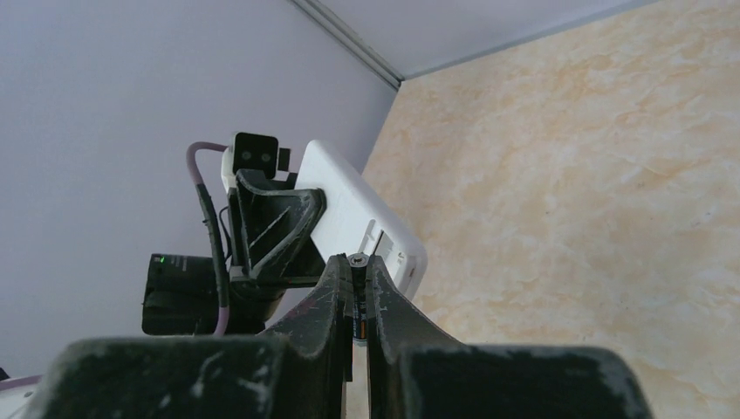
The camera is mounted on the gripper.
Relative to the camera, the spot at x=549, y=318 sits at a depth of 41.0 cm.
The spot at x=664, y=210 is at a depth of 37.1 cm.
The estimated depth of the spot at x=341, y=300 from the camera is 9.8 cm.
The spot at x=78, y=292 sits 61.7 cm from the camera.
